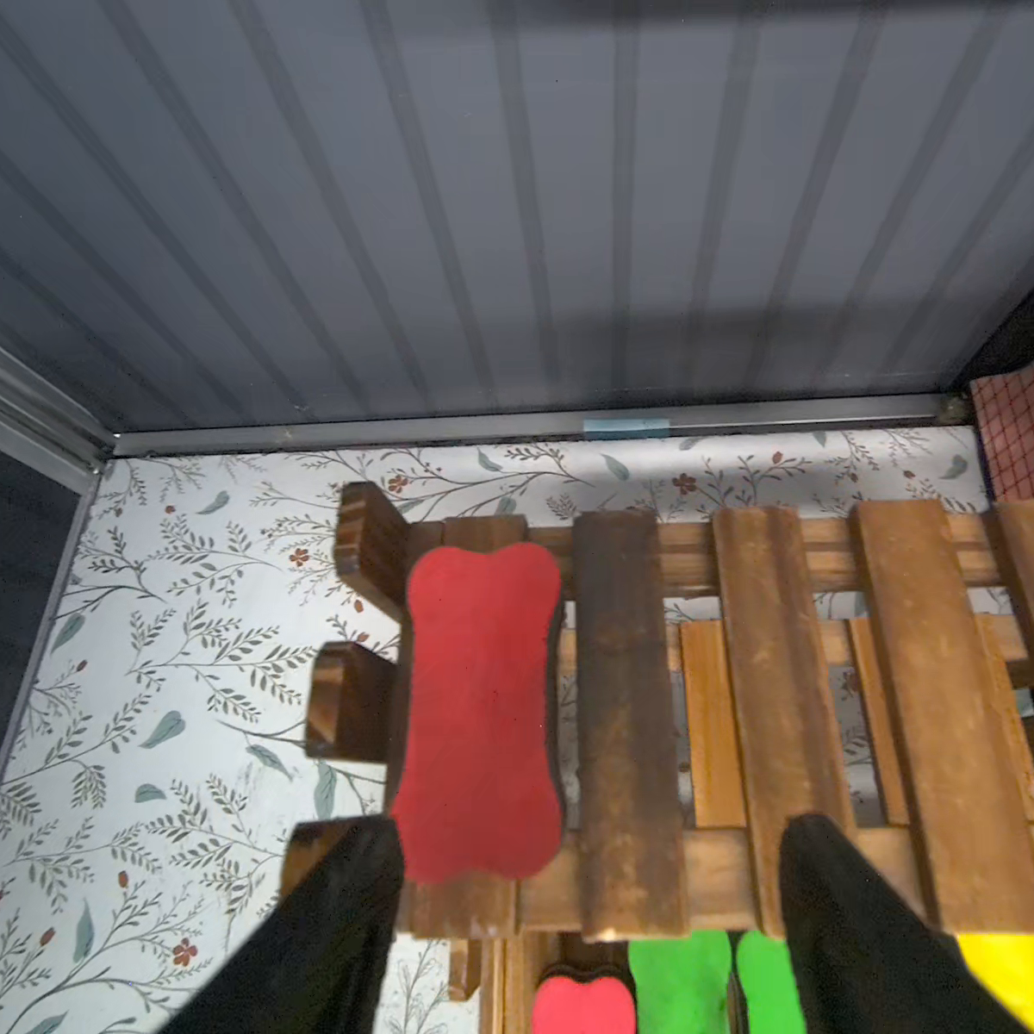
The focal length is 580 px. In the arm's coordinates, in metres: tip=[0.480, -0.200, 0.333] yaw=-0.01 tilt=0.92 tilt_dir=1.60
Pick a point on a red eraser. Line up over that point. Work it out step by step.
Red eraser: at (475, 809)
Going straight down, the gripper lands at: (590, 836)
Offset right in the picture ≈ -0.026 m
Offset up in the picture ≈ 0.006 m
Picture right, in the arm's axes = (cos(yaw), sin(yaw)) = (cos(-0.01), sin(-0.01)) = (1.000, -0.010)
Picture up, in the arm's axes = (-sin(yaw), cos(yaw)) = (0.010, 1.000)
Move = offset right · picture right + offset up · picture up = -0.026 · (1.000, -0.010) + 0.006 · (0.010, 1.000) = (-0.026, 0.006) m
New position = tip + move = (0.480, -0.200) + (-0.026, 0.006) = (0.454, -0.194) m
Length of the move = √((-0.026)² + 0.006²) = 0.027 m
Already lined up (within 0.02 m)? 0.027 ≥ 0.02, so no
